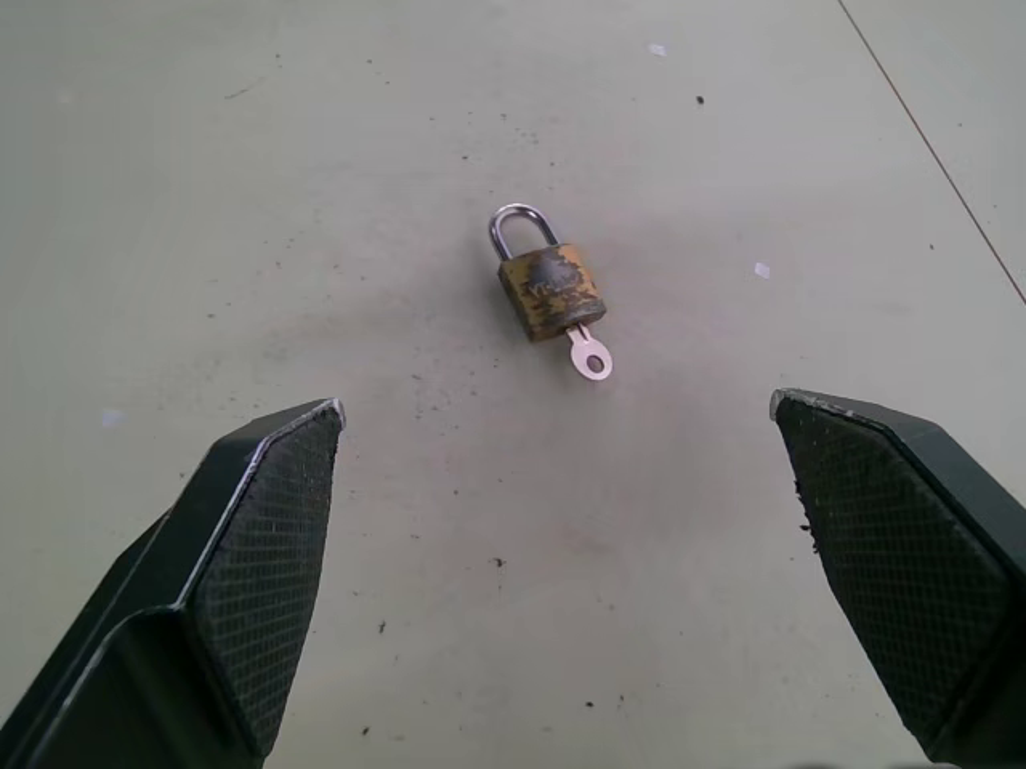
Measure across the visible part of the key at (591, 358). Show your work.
Physical size ≈ 1.5 cm
Edge pixels: (588, 328), (594, 381)
Apparent size = √((594 − 588)² + (381 − 328)²) = 53 px
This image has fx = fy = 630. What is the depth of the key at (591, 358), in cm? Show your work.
Depth = focal length × physical size ÷ apparent size = 630 × 1.5 ÷ 53 = 17.8 cm
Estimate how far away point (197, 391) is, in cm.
15.4
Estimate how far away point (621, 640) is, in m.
0.145
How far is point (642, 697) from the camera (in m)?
0.139
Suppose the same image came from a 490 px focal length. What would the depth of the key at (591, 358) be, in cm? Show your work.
Depth = focal length × physical size ÷ apparent size = 490 × 1.5 ÷ 53 = 13.9 cm
